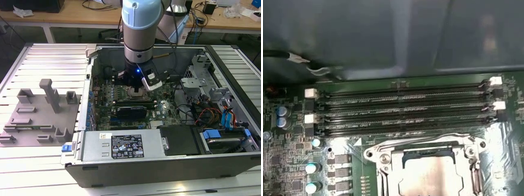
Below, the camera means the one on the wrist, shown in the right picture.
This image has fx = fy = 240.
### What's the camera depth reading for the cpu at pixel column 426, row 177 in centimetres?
18.1cm

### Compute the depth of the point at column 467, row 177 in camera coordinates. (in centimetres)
18.0cm

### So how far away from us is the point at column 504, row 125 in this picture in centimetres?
19.6cm

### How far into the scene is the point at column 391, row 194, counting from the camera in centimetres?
18.1cm

